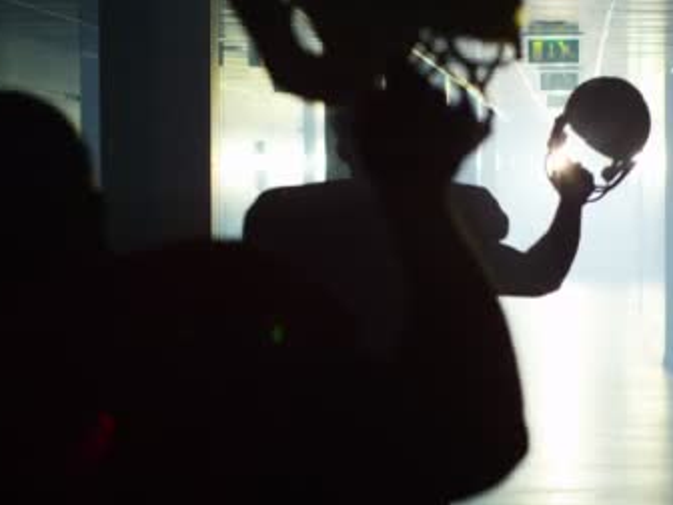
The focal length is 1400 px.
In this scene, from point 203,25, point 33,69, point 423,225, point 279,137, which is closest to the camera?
point 423,225

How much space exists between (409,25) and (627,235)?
33.3 meters

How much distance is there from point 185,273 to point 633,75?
590 inches

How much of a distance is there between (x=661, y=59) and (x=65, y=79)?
10.3 metres

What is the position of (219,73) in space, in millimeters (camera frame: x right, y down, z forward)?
(-368, -564, 4446)

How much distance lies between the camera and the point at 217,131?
14.1 ft

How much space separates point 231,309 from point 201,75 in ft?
10.3

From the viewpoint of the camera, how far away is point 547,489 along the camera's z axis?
8.62 metres

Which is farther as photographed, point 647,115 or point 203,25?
point 203,25

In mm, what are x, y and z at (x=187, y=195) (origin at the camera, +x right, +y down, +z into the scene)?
(-427, -164, 4062)

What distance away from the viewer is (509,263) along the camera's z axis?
7.55ft

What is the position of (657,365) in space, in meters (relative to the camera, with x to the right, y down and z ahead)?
(3.53, 1.25, 15.28)

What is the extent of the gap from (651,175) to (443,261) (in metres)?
16.8

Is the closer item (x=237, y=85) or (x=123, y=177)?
(x=123, y=177)

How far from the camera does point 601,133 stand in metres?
1.99

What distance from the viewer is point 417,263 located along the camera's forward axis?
39.7 inches

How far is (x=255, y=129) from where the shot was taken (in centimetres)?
735

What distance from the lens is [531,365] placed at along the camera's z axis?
1510 centimetres

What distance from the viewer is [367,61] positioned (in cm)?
109

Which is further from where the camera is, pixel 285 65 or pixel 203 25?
pixel 203 25

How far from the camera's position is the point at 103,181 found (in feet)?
12.2

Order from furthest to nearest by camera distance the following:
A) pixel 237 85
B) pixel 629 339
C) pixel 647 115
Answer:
pixel 629 339, pixel 237 85, pixel 647 115

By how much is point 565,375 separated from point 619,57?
3.36 metres
